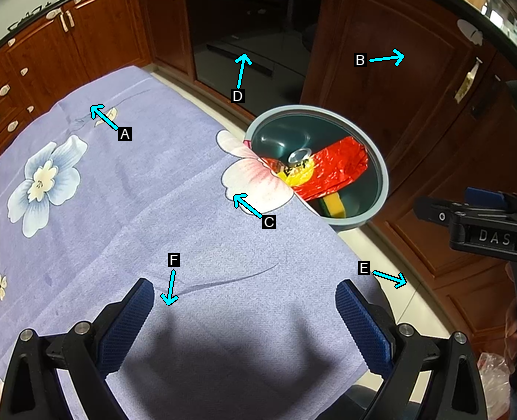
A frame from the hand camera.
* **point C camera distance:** 20.9 centimeters
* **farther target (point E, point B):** Point E
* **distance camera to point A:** 27.3 centimeters
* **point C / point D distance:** 65.6 centimeters
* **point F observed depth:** 15.9 centimeters
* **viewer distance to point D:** 63.0 centimeters
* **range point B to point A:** 57.8 centimeters
